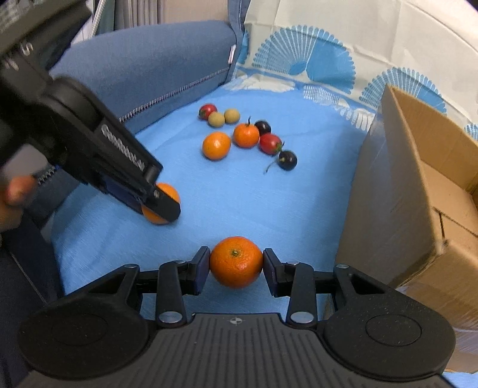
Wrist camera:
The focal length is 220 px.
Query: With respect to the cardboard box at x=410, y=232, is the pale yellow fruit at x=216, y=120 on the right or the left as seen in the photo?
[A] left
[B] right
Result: [A] left
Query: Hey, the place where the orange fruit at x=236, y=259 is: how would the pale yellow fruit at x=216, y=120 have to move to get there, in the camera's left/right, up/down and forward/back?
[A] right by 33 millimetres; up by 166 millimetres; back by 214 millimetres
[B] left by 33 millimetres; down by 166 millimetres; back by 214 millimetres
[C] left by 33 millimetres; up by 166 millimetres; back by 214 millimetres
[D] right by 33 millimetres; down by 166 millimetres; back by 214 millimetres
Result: [D] right by 33 millimetres; down by 166 millimetres; back by 214 millimetres
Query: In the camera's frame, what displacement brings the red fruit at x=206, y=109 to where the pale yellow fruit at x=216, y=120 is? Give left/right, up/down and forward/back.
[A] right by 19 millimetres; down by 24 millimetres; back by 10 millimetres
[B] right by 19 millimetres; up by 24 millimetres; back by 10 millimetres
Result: [A] right by 19 millimetres; down by 24 millimetres; back by 10 millimetres
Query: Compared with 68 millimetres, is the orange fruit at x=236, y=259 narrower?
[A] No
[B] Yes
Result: [B] Yes
